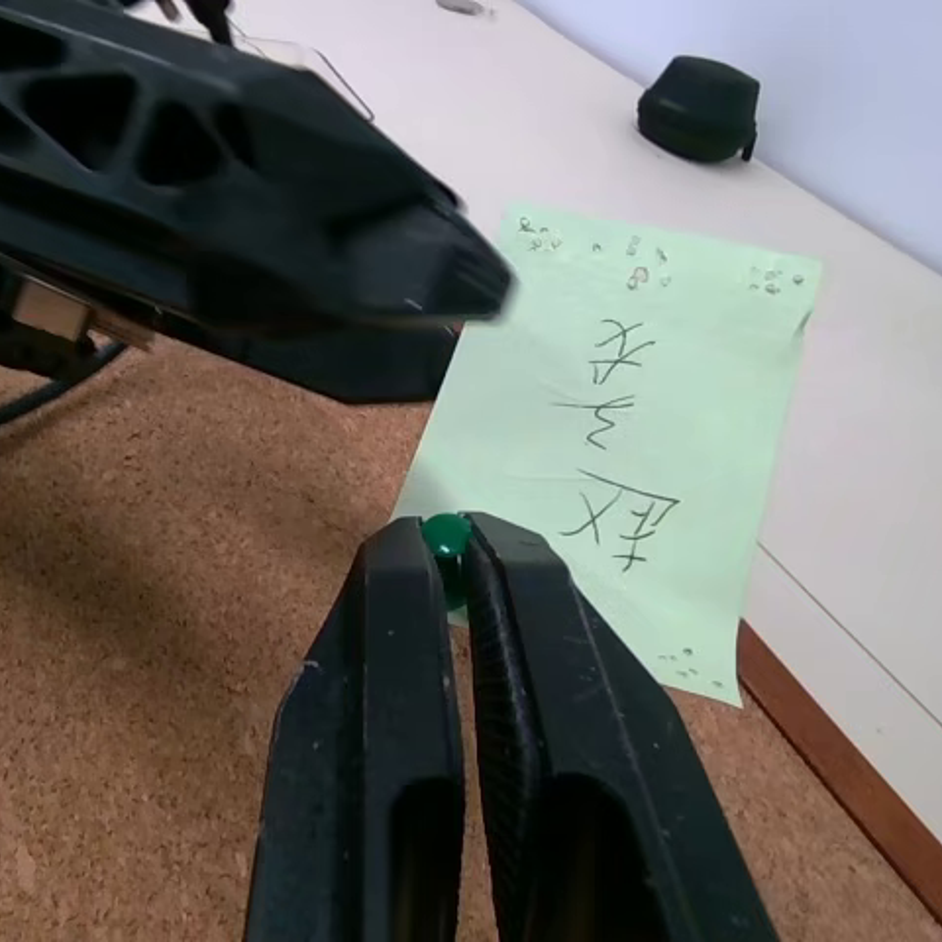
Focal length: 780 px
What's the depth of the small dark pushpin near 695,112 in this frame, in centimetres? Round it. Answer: about 62 centimetres
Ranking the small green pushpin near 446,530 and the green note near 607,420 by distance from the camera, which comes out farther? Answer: the green note
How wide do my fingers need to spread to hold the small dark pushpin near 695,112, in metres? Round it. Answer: about 0.09 metres
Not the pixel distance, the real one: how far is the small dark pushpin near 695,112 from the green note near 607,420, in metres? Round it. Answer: about 0.61 metres
